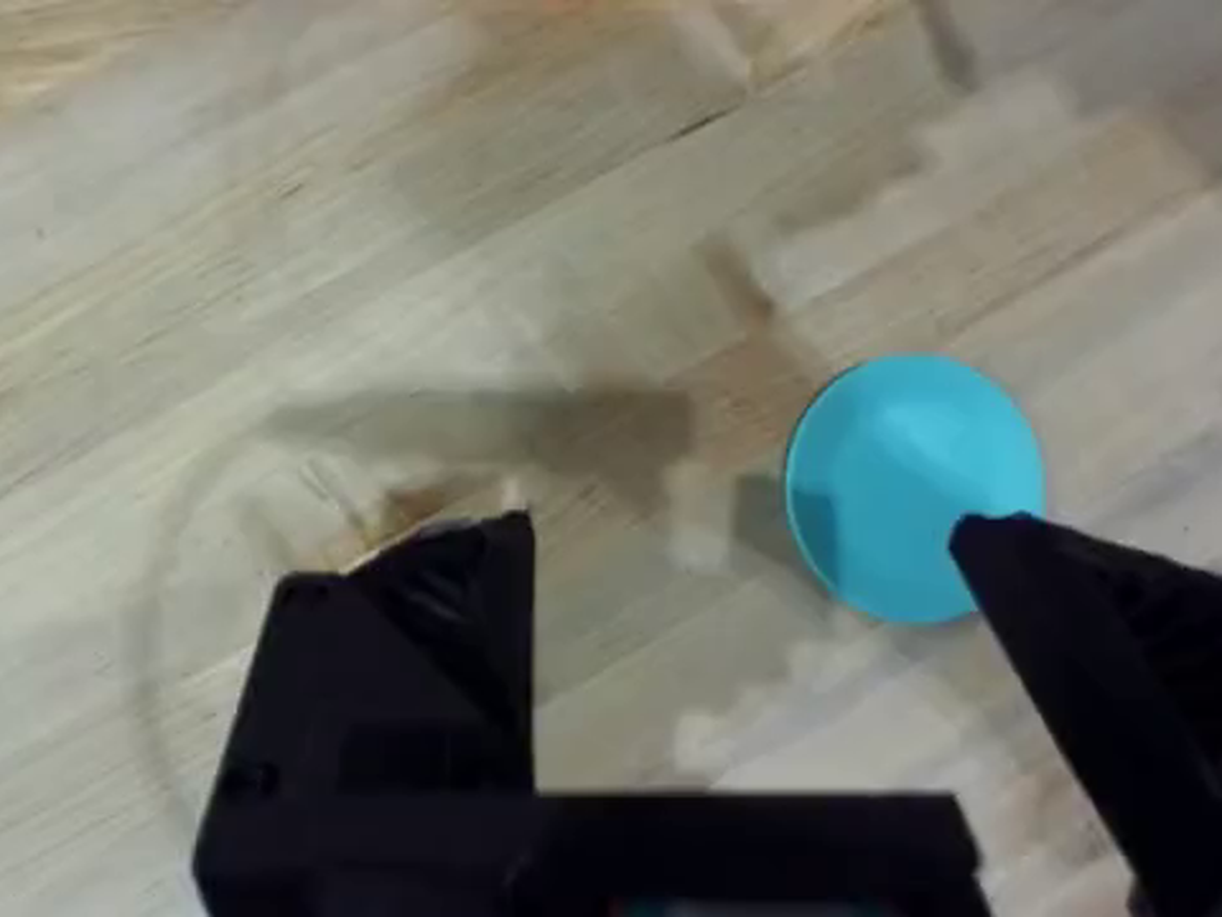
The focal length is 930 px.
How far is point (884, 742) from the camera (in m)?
0.40
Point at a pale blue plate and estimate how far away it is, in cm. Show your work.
Pixel: (912, 454)
Edge pixels: (832, 590), (984, 376)
Apparent size = √((984 − 832)² + (590 − 376)²) = 262 px
True size ≈ 11.5 cm
Depth = focal length × true size / apparent size = 930 × 11.5 / 262 = 40.8 cm
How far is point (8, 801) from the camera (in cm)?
36.7
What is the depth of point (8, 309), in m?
0.38
